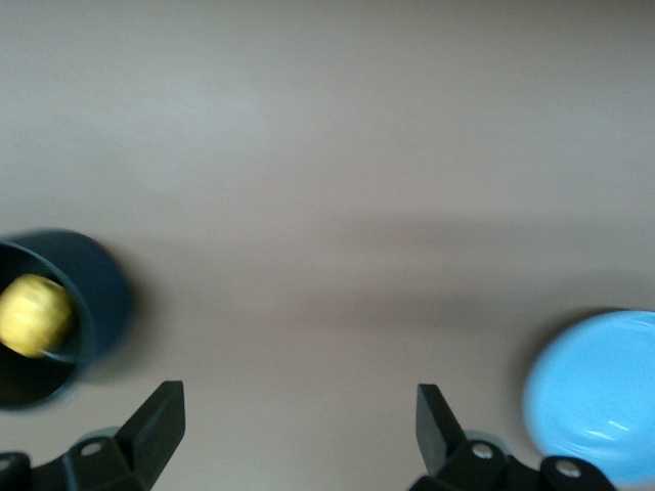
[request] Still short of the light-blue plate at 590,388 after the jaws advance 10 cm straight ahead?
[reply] yes
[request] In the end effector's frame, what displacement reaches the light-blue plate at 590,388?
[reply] 29.6 cm to the right; 12.4 cm down; 24.8 cm forward
